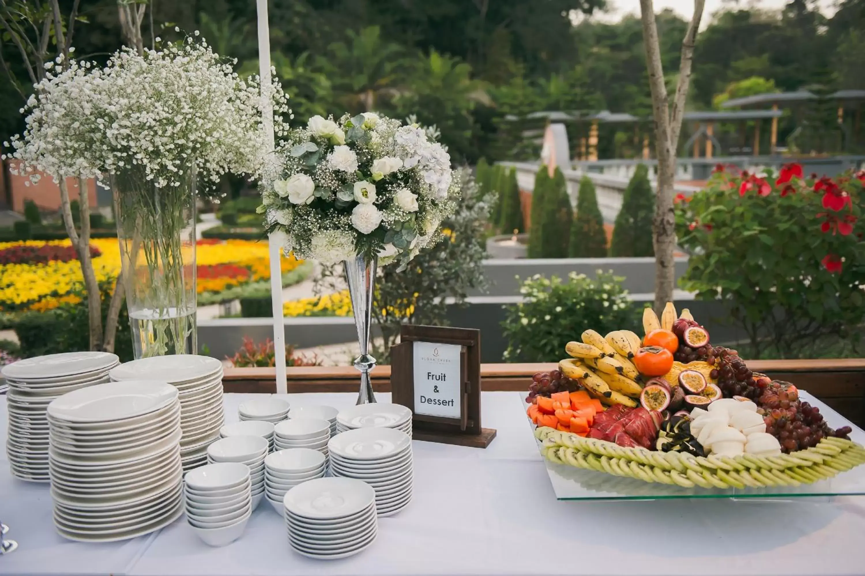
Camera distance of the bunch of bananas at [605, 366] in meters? 1.72 metres.
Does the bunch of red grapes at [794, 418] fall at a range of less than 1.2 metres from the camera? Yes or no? No.
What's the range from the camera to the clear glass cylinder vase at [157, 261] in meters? 1.87 metres.
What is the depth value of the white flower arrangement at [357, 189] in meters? 1.67 metres.
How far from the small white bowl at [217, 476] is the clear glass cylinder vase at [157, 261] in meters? 0.58 metres.
